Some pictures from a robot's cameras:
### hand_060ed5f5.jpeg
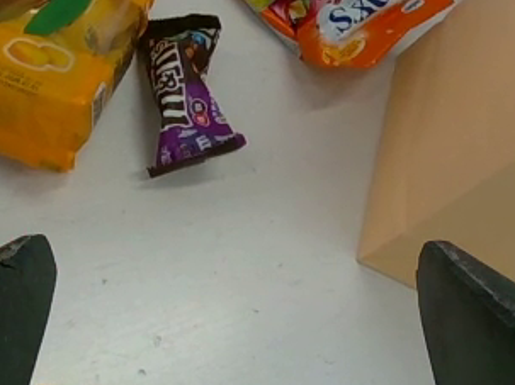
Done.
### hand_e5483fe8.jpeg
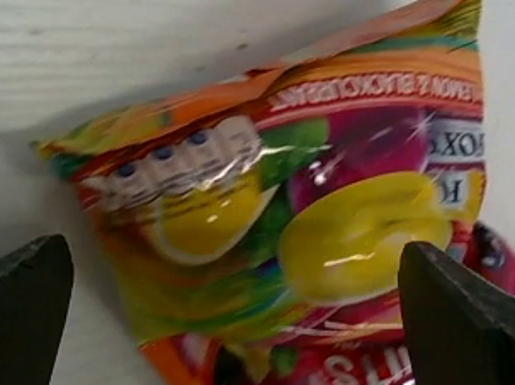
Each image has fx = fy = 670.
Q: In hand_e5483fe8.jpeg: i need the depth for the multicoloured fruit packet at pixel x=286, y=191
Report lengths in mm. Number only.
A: 153
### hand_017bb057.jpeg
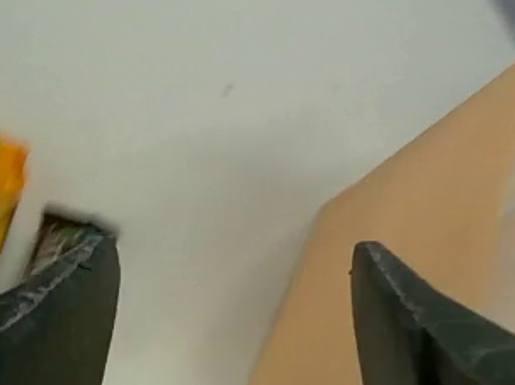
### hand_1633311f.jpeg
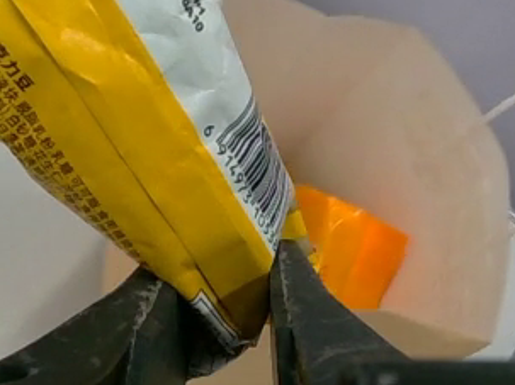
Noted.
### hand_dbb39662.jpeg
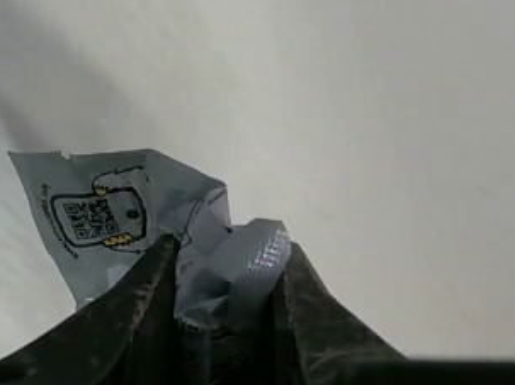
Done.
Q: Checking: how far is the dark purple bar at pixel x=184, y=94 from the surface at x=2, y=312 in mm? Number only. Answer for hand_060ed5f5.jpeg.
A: 311
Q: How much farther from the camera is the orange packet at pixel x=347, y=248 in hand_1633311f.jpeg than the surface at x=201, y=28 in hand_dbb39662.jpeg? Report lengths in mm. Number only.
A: 231
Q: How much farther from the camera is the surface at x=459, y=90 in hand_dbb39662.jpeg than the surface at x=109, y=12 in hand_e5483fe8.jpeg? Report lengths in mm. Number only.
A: 72
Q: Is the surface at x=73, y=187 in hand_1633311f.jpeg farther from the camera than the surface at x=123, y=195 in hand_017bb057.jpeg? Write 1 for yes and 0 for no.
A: 0
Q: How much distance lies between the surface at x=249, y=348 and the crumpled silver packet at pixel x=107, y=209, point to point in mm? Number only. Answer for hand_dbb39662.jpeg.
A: 51
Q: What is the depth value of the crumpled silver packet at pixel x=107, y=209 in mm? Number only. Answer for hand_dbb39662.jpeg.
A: 149
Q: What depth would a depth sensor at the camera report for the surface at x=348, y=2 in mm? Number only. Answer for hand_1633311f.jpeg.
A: 781
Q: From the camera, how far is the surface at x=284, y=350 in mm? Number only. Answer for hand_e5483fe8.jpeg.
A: 165
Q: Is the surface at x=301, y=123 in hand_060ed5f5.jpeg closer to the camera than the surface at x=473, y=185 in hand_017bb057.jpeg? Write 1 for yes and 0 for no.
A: 0
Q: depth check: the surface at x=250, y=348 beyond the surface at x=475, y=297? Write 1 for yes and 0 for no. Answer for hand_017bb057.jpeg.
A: 1
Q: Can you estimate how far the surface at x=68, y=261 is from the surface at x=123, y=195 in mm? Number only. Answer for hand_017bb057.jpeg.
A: 410
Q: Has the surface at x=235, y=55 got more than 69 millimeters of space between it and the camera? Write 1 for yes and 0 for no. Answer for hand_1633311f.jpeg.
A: 1
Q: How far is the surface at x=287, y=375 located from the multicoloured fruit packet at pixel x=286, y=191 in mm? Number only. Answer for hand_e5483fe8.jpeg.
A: 48
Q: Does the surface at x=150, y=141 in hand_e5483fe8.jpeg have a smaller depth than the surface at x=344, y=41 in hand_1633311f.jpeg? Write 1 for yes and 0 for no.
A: 1
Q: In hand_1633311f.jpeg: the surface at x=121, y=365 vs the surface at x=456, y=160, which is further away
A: surface at x=456, y=160
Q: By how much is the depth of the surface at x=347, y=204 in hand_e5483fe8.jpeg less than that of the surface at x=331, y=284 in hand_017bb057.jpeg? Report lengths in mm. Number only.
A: 285
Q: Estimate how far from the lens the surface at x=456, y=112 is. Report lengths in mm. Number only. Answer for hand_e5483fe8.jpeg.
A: 182
